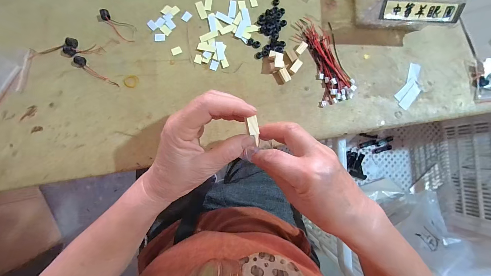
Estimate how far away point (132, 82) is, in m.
0.298
